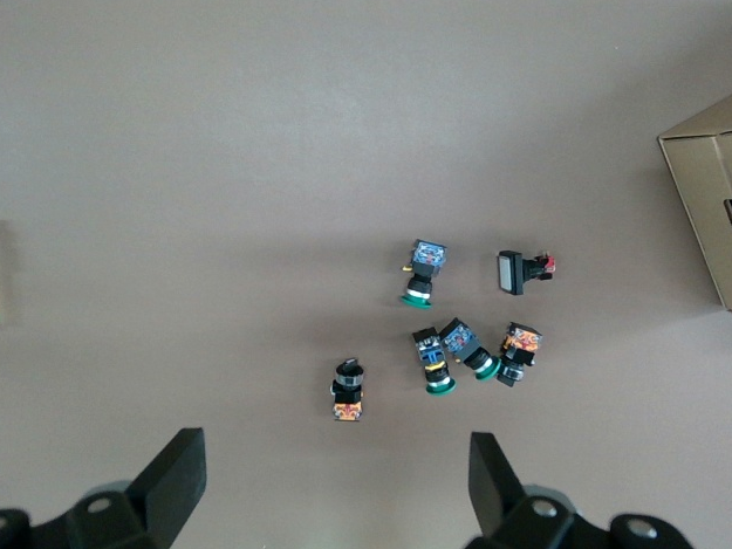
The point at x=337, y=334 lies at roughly 572 mm from the camera.
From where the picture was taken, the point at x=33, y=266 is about 550 mm away.
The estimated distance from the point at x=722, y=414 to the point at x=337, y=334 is 532 mm.
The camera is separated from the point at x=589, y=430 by 605 mm.
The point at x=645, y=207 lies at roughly 542 mm from the camera.
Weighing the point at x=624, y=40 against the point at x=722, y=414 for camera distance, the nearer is the point at x=624, y=40.
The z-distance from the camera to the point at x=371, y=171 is 530 mm.
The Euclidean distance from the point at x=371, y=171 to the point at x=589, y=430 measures 451 mm.
